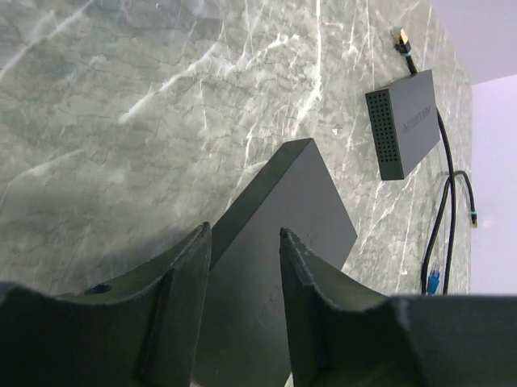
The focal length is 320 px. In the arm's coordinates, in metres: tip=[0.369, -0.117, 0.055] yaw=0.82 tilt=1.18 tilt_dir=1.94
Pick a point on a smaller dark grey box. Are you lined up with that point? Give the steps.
Smaller dark grey box: pixel (401, 108)
Where the gripper would land if it went straight down: (193, 231)
Error right in the image: about 0.239 m
Error up in the image: about 0.132 m
Image right, in the arm's axes = (cos(yaw), sin(yaw)) = (cos(0.82), sin(0.82)) = (0.682, 0.731)
Image up, in the arm's axes = (-sin(yaw), cos(yaw)) = (-0.731, 0.682)
Move = error right * image right + error up * image up = 0.239 * (0.682, 0.731) + 0.132 * (-0.731, 0.682) = (0.067, 0.265) m
New position = tip + move = (0.369, -0.117) + (0.067, 0.265) = (0.436, 0.148) m
Distance to move = sqrt(0.067^2 + 0.265^2) = 0.273 m
Lined up (within 0.02 m)? 0.273 >= 0.02, so no
